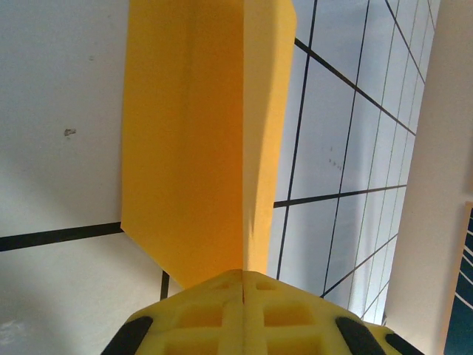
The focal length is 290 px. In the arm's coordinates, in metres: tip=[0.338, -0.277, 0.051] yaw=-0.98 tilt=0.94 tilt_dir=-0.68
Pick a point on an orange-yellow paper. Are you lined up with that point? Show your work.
Orange-yellow paper: at (202, 127)
Where the gripper would land, going straight down: (162, 251)
Error right in the image: about 0.023 m
Error up in the image: about 0.048 m
Image right, in the arm's axes = (cos(yaw), sin(yaw)) = (cos(-0.98), sin(-0.98)) = (0.557, -0.830)
Image up, in the arm's axes = (-sin(yaw), cos(yaw)) = (0.830, 0.557)
Move = error right * image right + error up * image up = 0.023 * (0.557, -0.830) + 0.048 * (0.830, 0.557) = (0.053, 0.008) m
New position = tip + move = (0.338, -0.277) + (0.053, 0.008) = (0.391, -0.269) m
Distance to move = sqrt(0.053^2 + 0.008^2) = 0.054 m
Lined up (within 0.02 m)? 0.054 >= 0.02, so no
